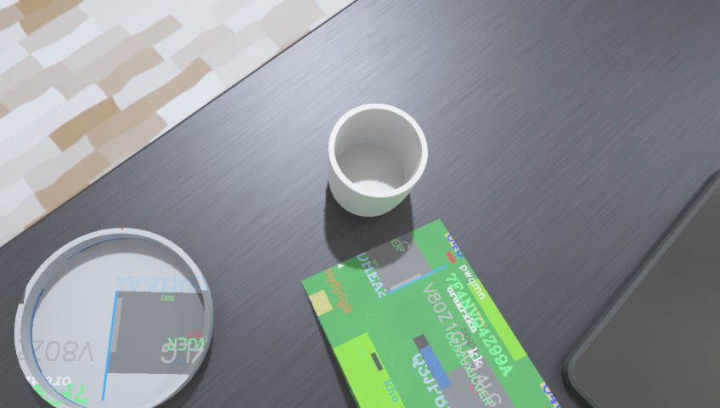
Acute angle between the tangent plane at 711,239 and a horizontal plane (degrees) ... 0 degrees
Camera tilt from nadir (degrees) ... 17 degrees
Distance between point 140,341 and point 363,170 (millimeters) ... 120 mm
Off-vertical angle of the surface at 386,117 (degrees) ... 0 degrees
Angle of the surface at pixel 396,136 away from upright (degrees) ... 2 degrees
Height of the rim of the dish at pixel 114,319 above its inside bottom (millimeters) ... 11 mm
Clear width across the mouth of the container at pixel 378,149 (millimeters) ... 36 mm
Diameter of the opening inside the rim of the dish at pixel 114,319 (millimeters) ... 71 mm
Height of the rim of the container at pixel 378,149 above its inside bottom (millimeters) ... 34 mm
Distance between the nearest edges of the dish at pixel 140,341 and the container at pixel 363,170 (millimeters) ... 66 mm
